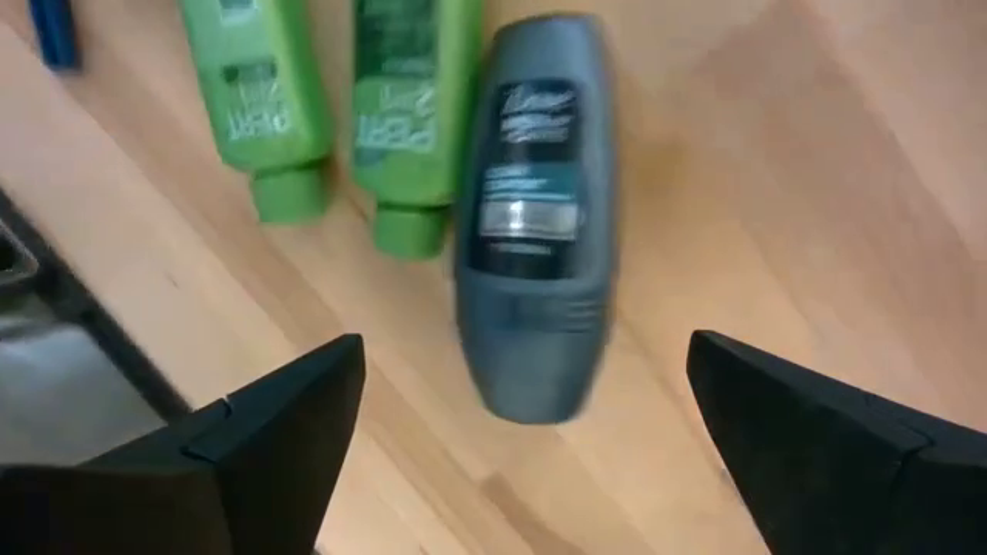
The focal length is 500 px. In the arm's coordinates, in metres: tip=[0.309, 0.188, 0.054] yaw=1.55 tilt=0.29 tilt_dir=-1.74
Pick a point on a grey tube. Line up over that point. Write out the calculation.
Grey tube: at (532, 218)
Spot straight below the gripper: (559, 321)
Gap right in the image ≈ -0.008 m
Gap up in the image ≈ 0.026 m
Image right, in the arm's axes = (cos(yaw), sin(yaw)) = (cos(1.55), sin(1.55)) = (0.021, 1.000)
Image up, in the arm's axes = (-sin(yaw), cos(yaw)) = (-1.000, 0.021)
Move = gap right · image right + gap up · image up = -0.008 · (0.021, 1.000) + 0.026 · (-1.000, 0.021) = (-0.026, -0.007) m
New position = tip + move = (0.309, 0.188) + (-0.026, -0.007) = (0.283, 0.181) m
Length of the move = √((-0.026)² + (-0.007)²) = 0.027 m
Lined up already (within 0.02 m)? 0.027 ≥ 0.02, so no
